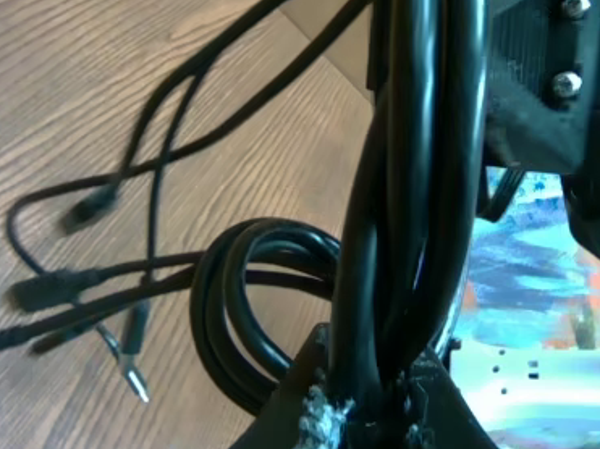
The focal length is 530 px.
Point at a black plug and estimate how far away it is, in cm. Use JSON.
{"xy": [91, 209], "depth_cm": 46.9}
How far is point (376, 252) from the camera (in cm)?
8.1
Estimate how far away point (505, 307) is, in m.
1.178
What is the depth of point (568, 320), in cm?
116.0
